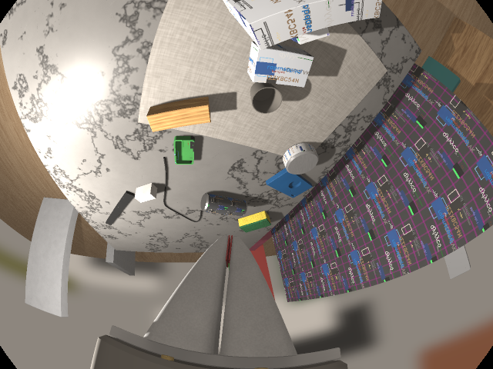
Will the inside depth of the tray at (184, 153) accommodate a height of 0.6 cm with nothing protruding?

Yes

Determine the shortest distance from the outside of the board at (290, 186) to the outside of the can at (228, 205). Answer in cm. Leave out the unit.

9.1

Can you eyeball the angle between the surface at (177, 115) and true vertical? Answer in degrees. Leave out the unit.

90

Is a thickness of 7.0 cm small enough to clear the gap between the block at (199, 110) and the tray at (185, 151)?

No

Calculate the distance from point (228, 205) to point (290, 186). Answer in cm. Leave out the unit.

19.6

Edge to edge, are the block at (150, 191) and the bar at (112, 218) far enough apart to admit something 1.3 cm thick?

Yes

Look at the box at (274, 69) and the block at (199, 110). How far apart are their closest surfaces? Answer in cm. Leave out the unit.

7.6

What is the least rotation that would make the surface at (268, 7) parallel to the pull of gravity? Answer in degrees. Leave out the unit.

21

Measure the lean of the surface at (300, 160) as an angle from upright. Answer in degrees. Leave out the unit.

89

